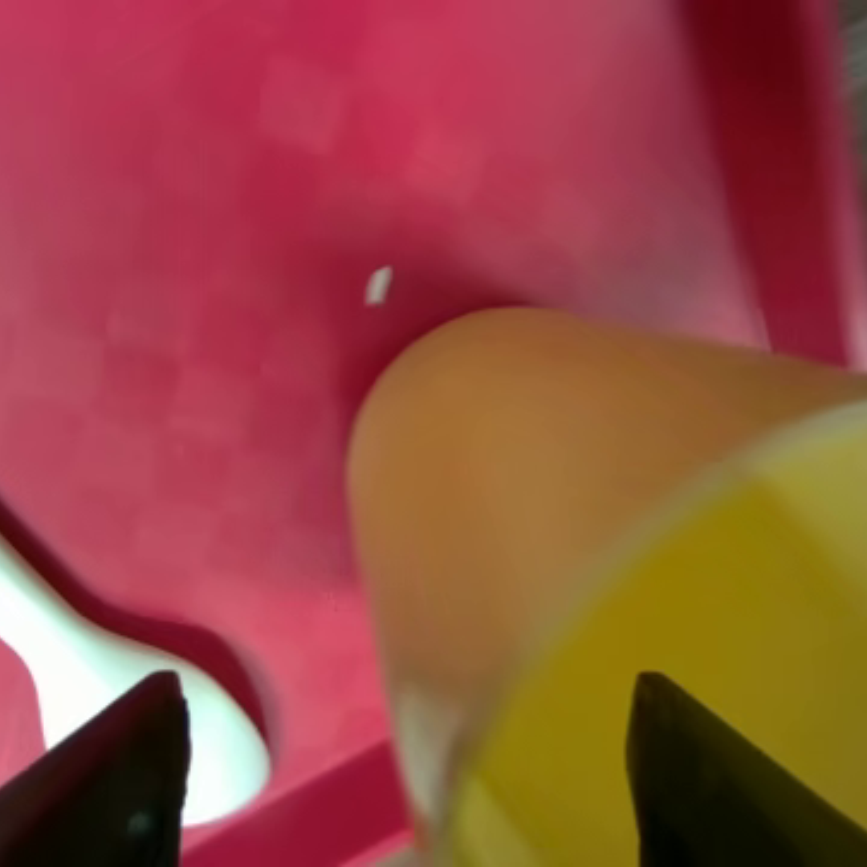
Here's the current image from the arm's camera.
### Next target the red tray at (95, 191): what gripper-frame move gets the fingertips there?
(A) 5 centimetres to the right, 5 centimetres up and 5 centimetres forward
(B) 5 centimetres to the right, 5 centimetres down and 5 centimetres forward
(C) 5 centimetres to the left, 5 centimetres down and 5 centimetres forward
(D) 5 centimetres to the left, 5 centimetres up and 5 centimetres forward
D

